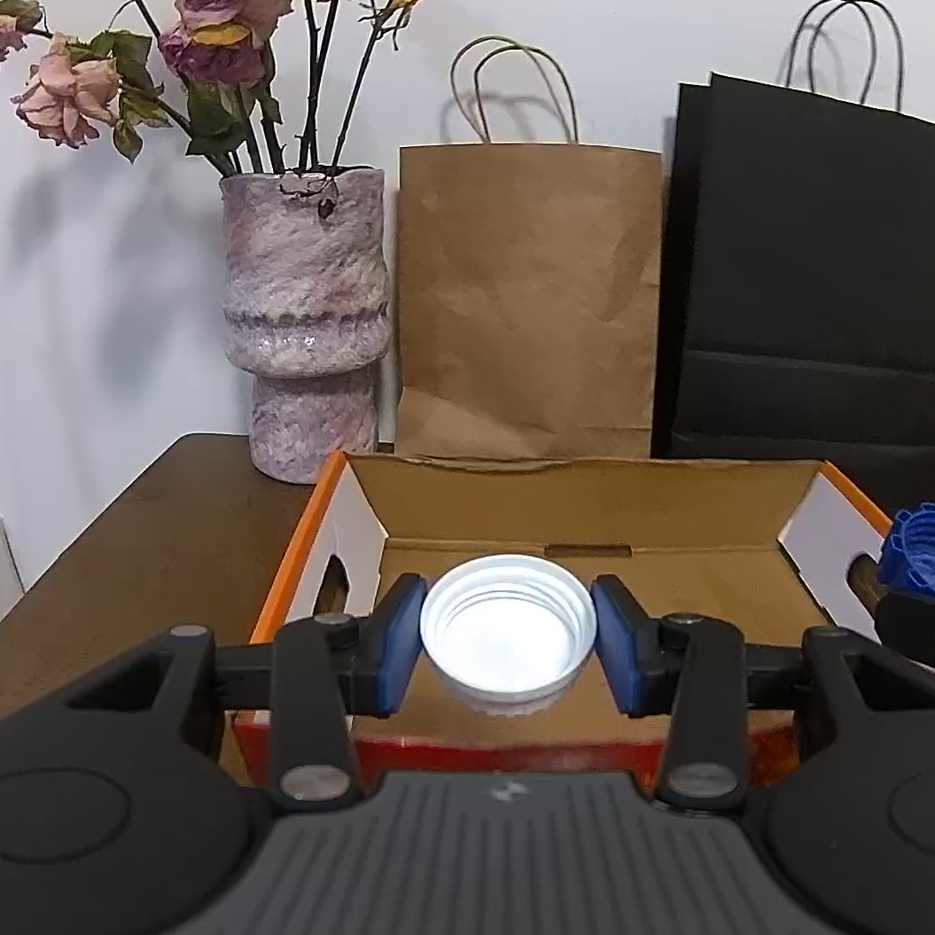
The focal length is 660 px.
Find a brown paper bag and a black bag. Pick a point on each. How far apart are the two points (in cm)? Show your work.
Brown paper bag: pixel (526, 249), depth ≈ 48.7 cm
Black bag: pixel (827, 229), depth ≈ 42.6 cm
Difference across the image ≈ 21.8 cm
Depth difference = 48.7 - 42.6 = 6.1 cm
Total distance = sqrt(difference across the image^2 + depth difference^2) = sqrt(21.8^2 + 6.1^2) = 22.6 cm
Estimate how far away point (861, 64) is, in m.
0.469
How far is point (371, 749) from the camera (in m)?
0.200
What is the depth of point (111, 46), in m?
0.350
